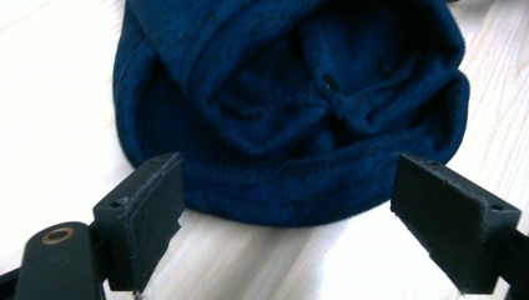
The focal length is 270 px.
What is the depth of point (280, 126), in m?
0.14
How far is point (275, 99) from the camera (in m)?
0.15
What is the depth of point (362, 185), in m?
0.13
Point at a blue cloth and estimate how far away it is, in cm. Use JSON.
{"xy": [288, 90], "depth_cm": 15.5}
